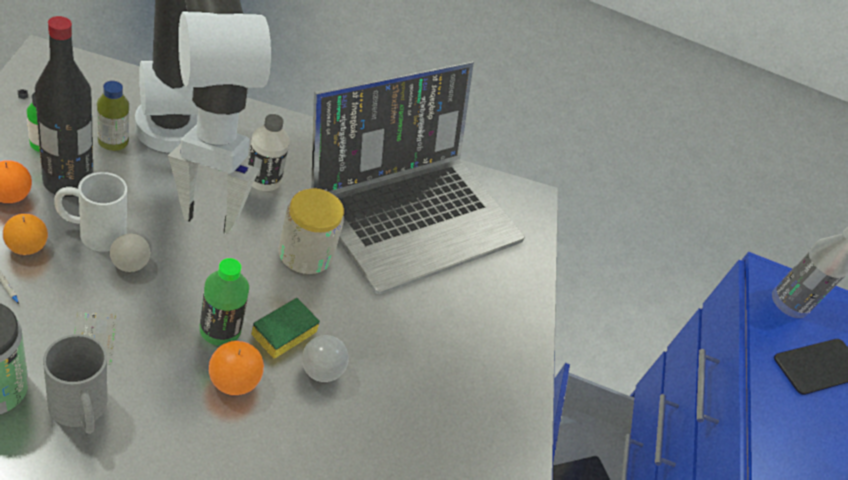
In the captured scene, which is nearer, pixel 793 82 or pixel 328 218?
pixel 328 218

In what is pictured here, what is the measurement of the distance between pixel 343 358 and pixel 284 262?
0.740 feet

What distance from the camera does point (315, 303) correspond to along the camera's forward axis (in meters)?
1.332

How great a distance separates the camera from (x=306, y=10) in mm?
3009

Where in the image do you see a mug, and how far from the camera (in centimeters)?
(98,216), 123.4 centimeters

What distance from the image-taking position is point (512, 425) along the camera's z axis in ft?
4.193

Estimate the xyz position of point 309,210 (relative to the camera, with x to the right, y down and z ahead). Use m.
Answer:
(-0.174, -0.045, 1.301)

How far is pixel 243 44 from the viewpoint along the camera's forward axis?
100.7 cm

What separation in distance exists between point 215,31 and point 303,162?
0.547 m

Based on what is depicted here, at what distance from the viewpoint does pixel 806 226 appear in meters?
2.940

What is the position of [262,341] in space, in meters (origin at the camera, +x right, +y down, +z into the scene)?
(-0.235, 0.148, 1.245)

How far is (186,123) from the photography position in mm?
1464

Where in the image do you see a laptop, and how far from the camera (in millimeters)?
(405, 176), 1562 millimeters

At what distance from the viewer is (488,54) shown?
312.7 centimetres

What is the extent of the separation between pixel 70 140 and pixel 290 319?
1.371 ft

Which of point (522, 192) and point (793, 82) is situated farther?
point (793, 82)

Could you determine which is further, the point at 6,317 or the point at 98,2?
the point at 98,2

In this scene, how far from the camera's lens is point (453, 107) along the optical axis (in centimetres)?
155.2

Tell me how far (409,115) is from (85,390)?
28.33 inches
